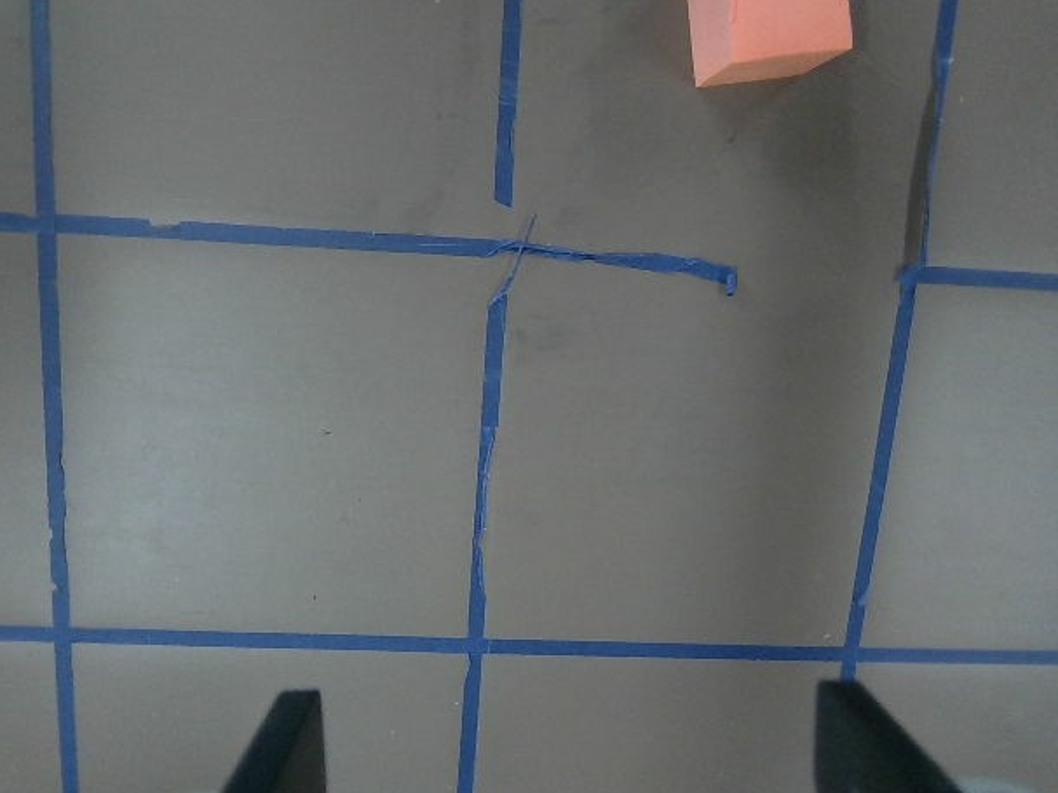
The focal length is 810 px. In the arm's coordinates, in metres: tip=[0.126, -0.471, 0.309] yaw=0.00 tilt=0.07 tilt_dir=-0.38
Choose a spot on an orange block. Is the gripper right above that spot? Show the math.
Orange block: pixel (750, 35)
Where the gripper would land: (492, 441)
Gap right in the image ≈ 0.124 m
Gap up in the image ≈ 0.203 m
Image right, in the arm's axes = (cos(yaw), sin(yaw)) = (cos(0.00), sin(0.00)) = (1.000, 0.000)
Image up, in the arm's axes = (-sin(yaw), cos(yaw)) = (0.000, 1.000)
Move = gap right * image right + gap up * image up = 0.124 * (1.000, 0.000) + 0.203 * (0.000, 1.000) = (0.124, 0.203) m
Target = tip + move = (0.126, -0.471) + (0.124, 0.203) = (0.250, -0.268) m
Distance to move = sqrt(0.124^2 + 0.203^2) = 0.238 m
Lined up (within 0.02 m)? 0.238 >= 0.02, so no
